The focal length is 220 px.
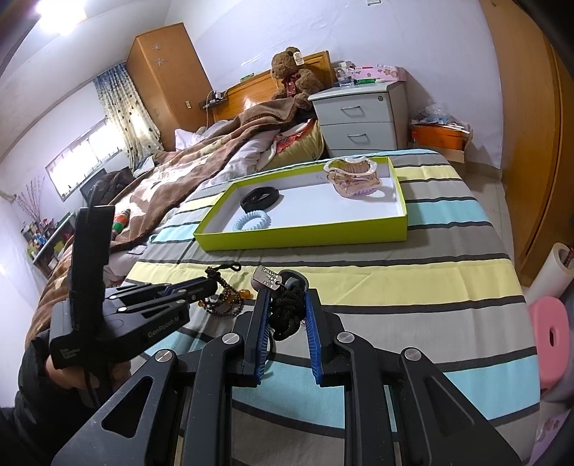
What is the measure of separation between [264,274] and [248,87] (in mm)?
1980

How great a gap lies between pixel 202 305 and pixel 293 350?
0.11m

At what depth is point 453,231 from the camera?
19.0cm

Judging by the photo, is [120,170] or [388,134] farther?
[120,170]

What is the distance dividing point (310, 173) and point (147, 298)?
294 millimetres

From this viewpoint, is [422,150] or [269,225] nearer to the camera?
[269,225]

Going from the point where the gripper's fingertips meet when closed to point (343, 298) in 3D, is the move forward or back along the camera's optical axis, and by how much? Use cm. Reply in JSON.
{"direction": "forward", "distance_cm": 5.9}

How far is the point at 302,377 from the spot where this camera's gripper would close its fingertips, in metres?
0.07

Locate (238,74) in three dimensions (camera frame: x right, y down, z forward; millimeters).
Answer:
(-437, -1538, 1586)

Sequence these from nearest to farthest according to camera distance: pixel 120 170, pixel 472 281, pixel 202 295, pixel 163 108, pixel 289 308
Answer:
pixel 289 308, pixel 472 281, pixel 202 295, pixel 163 108, pixel 120 170

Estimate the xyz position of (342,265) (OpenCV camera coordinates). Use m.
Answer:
(0.057, 0.025, 0.216)

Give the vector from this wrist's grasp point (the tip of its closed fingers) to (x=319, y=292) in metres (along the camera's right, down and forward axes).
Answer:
(0.030, 0.012, 0.073)

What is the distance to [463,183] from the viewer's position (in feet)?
0.78

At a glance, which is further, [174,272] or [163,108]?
[163,108]

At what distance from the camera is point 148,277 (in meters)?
0.32

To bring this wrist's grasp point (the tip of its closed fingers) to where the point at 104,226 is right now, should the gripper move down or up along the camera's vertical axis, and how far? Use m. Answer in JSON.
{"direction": "up", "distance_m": 0.046}

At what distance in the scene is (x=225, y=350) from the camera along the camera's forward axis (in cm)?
6.8

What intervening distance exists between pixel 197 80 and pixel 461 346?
2.65 metres

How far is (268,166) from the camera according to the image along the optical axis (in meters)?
0.91

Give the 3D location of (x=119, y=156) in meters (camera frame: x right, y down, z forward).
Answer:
(-2.052, -1.041, 2.003)

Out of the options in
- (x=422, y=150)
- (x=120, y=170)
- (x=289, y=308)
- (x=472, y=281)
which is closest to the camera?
(x=289, y=308)

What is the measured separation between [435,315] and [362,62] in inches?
57.51

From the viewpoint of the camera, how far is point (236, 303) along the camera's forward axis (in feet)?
0.73

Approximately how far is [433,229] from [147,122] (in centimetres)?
299.9

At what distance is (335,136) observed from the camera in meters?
1.00

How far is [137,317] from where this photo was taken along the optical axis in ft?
0.40

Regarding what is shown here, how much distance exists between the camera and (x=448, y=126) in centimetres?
79.8
